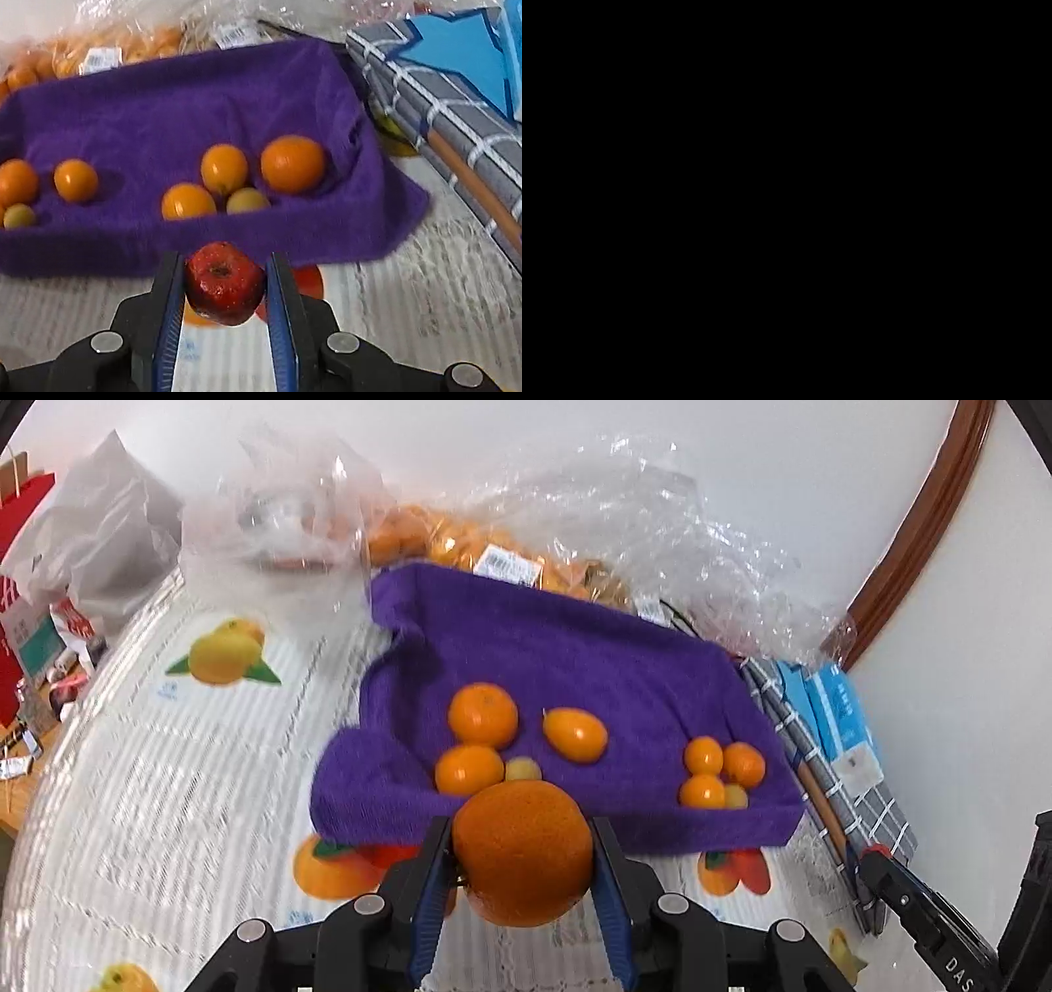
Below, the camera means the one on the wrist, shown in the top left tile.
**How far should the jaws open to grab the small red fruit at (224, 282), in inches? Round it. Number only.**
1

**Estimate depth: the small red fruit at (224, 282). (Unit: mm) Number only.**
107

